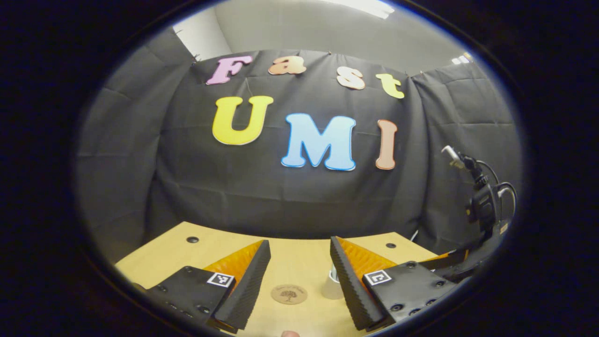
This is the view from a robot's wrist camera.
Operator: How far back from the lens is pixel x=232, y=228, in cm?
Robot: Approx. 78.3 centimetres
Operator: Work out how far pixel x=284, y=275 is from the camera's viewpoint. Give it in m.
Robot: Approx. 0.398 metres
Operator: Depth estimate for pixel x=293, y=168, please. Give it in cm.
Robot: Approx. 82.6 centimetres
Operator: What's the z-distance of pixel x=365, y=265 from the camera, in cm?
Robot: Approx. 8.5 centimetres
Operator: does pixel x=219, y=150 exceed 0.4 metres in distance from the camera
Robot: Yes
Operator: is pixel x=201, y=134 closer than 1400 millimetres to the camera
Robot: Yes
